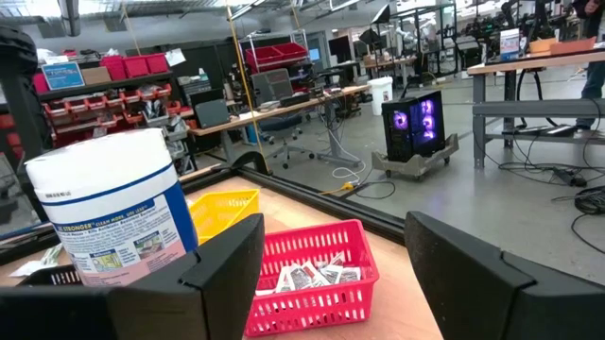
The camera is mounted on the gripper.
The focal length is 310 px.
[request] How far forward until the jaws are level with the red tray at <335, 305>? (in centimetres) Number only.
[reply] 13.9
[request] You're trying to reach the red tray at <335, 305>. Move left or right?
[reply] right
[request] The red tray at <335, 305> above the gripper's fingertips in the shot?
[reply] no
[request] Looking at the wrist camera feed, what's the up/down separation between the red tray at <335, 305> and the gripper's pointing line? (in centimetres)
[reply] down by 17.3
